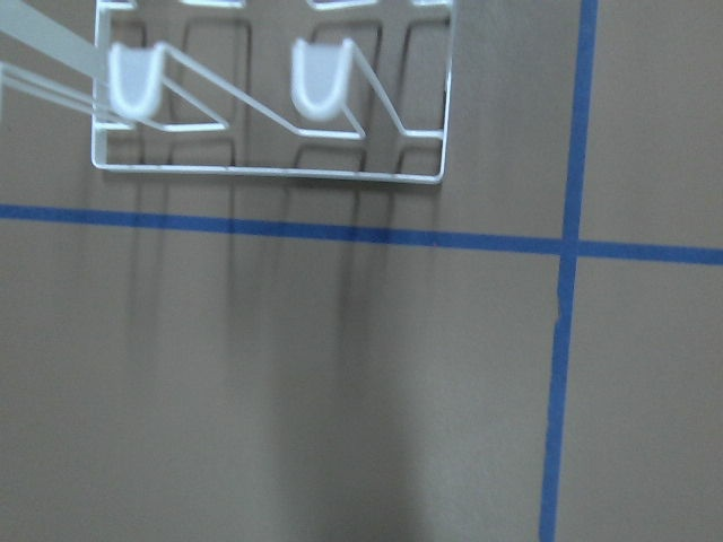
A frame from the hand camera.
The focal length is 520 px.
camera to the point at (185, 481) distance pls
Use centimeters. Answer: Close to 35.5 cm.
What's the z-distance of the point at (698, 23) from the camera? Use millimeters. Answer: Close to 307 mm.
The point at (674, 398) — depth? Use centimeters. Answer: Maybe 31.6 cm.
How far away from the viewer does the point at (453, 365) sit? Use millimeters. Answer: Somewhere near 332 mm.
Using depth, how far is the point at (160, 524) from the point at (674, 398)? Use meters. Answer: That's roughly 0.345 m.
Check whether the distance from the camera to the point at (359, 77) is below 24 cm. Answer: nope
